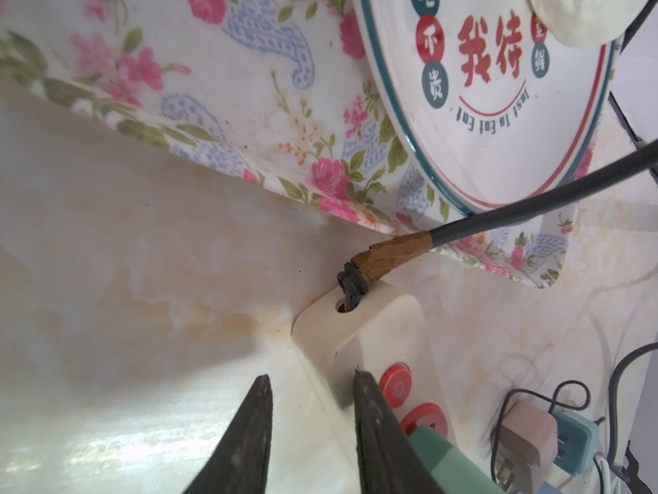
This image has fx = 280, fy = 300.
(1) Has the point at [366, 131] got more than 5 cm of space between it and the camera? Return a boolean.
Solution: true
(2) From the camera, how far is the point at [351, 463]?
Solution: 14.6 cm.
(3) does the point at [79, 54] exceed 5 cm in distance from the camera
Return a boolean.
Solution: true
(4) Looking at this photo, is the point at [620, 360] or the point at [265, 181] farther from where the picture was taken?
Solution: I'd go with the point at [620, 360].
